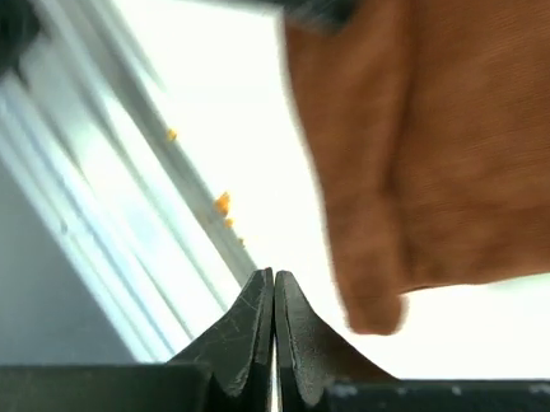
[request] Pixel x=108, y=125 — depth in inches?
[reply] 10.1
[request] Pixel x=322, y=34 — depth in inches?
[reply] 7.2
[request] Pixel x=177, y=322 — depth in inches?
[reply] 10.8
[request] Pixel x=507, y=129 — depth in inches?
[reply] 6.8
